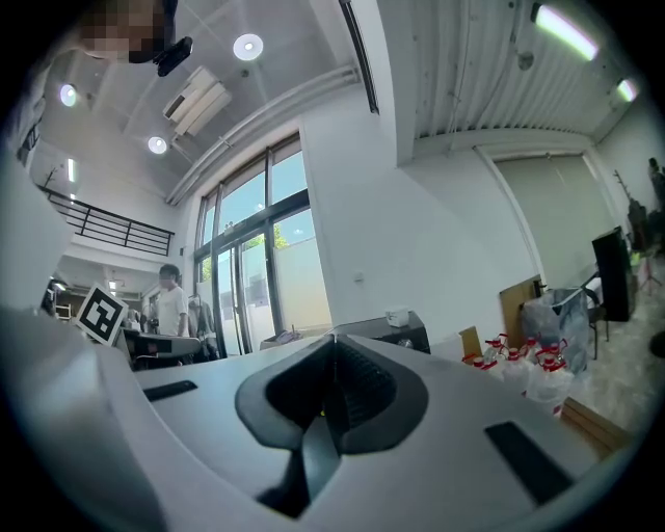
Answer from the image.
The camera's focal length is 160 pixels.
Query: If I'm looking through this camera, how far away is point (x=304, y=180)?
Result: About 2.41m
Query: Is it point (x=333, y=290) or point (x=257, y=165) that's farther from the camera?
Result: Point (x=257, y=165)
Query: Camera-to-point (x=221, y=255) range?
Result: About 2.93m
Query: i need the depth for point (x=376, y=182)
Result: About 1.62m
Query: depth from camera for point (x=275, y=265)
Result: About 2.36m
